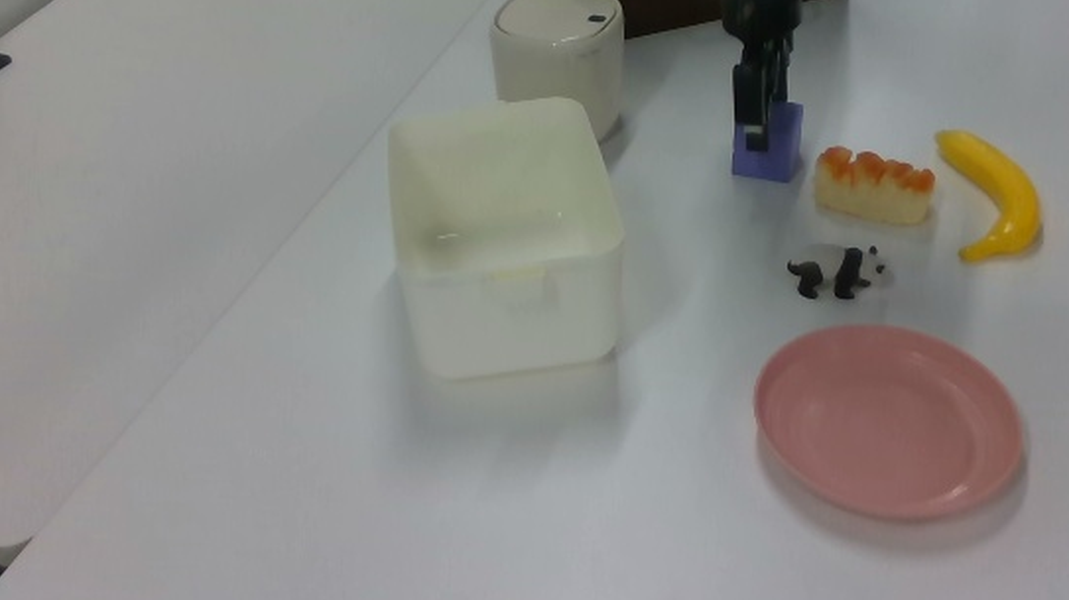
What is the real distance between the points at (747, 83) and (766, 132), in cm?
7.0
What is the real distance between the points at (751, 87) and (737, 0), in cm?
8.0
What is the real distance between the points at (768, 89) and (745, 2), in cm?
9.1
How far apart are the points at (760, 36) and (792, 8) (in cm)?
3.7
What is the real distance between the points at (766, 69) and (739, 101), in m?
0.043
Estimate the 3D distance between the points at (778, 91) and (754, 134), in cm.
10.1
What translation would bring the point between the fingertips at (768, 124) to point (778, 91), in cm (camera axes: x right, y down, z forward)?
1.5, -3.6, 2.4
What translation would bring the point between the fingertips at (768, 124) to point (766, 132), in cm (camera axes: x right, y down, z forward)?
-1.3, 1.1, -5.3
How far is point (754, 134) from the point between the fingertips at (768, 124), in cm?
6.2
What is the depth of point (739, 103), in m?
1.115
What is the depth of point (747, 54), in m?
1.120
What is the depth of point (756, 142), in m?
1.153
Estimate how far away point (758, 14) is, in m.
1.094
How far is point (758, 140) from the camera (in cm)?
115.1
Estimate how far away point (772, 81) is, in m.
1.132
